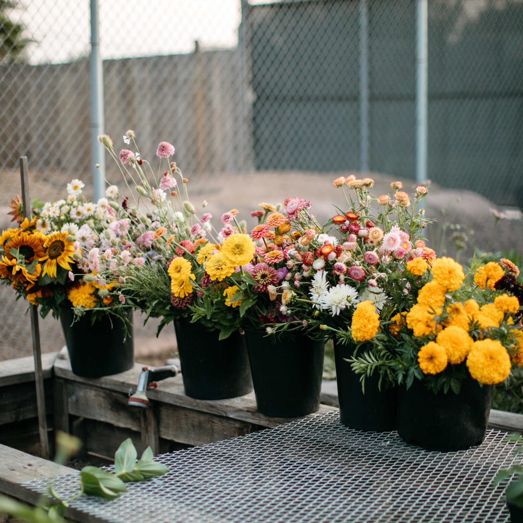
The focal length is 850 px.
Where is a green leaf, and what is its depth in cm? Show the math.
Location: (101, 483)
Endpoints: (80, 475), (126, 491)
Size in pixels = sqrt((126 - 80)^2 + (491 - 475)^2) = 49 px
Actual size ≈ 10.3 cm
Distance from the camera = focal length * actual size / size in pixels = 850 * 10.3 / 49 = 178.7 cm
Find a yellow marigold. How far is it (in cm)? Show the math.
Location: (488, 362)
Endpoints: (478, 341), (499, 383)
Size in pixels = sqrt((499 - 478)^2 + (383 - 341)^2) = 47 px
Actual size ≈ 9.9 cm
Distance from the camera = focal length * actual size / size in pixels = 850 * 9.9 / 47 = 179.0 cm
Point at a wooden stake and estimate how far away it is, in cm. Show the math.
Location: (34, 321)
Endpoints: (22, 156), (45, 458)
Size in pixels = sqrt((45 - 22)^2 + (458 - 156)^2) = 303 px
Actual size ≈ 96.6 cm
Distance from the camera = focal length * actual size / size in pixels = 850 * 96.6 / 303 = 271.0 cm
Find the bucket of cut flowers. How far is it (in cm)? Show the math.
Location: (179, 272)
Endpoints: (126, 132), (223, 398)
Size in pixels = sqrt((223 - 126)^2 + (398 - 132)^2) = 283 px
Actual size ≈ 81.6 cm
Distance from the camera = focal length * actual size / size in pixels = 850 * 81.6 / 283 = 245.1 cm
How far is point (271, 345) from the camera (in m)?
2.24
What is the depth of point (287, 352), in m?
2.24
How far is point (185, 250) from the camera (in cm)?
240.5
